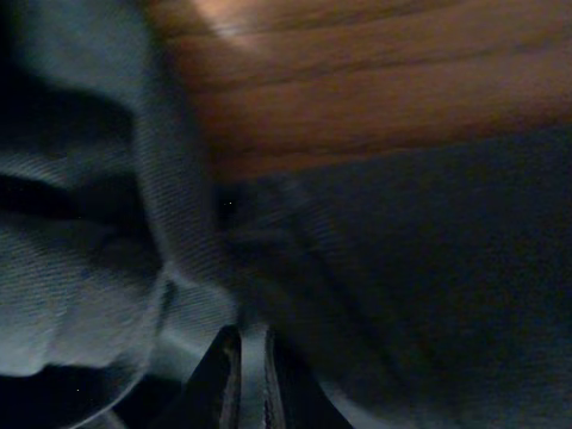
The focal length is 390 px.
Calculate the distance from the black shirt @ column 19, row 274 to the spot at column 18, row 255. Measure in millimeters.
Answer:
4 mm.
Calculate the distance from the spot at column 247, row 333 to the spot at column 42, row 342. Measure in millimeters.
Answer:
46 mm.
Calculate the distance from the spot at column 224, row 26 to the spot at column 244, row 161. Measure in millimeters.
Answer:
30 mm.
Calculate the distance from the spot at column 266, row 310 to the spot at column 371, row 274. Measure in millimeters.
Answer:
26 mm.
The black shirt @ column 19, row 274 — depth? Measure in millimeters.
Answer:
78 mm.
The spot at column 247, row 333 — depth? Measure in millimeters.
Answer:
92 mm.
